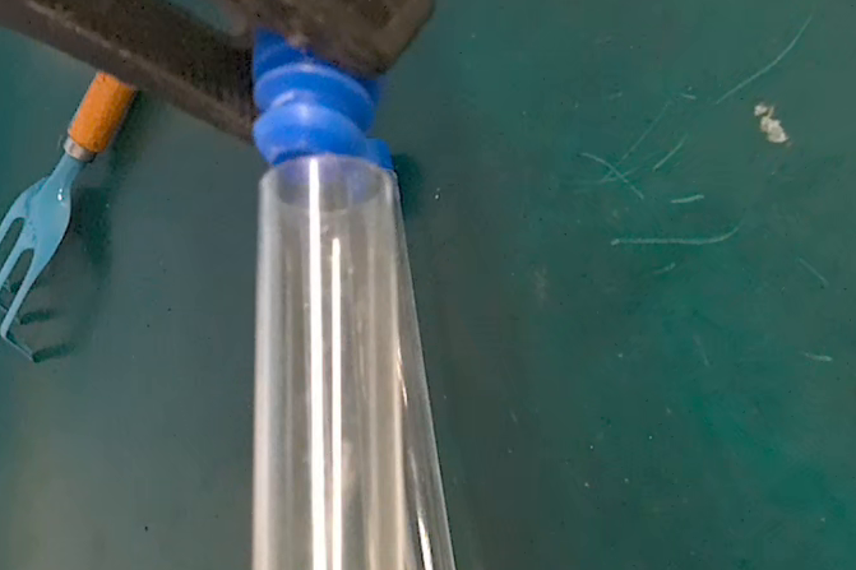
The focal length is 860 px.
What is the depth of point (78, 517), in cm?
39.3
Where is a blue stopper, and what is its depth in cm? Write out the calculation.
Location: (314, 101)
Edge pixels: (254, 98), (378, 98)
Size in the image = 378 - 254 = 124 px
Physical size ≈ 1.3 cm
Depth = focal length * physical size / size in the image = 860 * 1.3 / 124 = 9.0 cm
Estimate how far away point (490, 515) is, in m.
0.238
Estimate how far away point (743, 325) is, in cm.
20.1
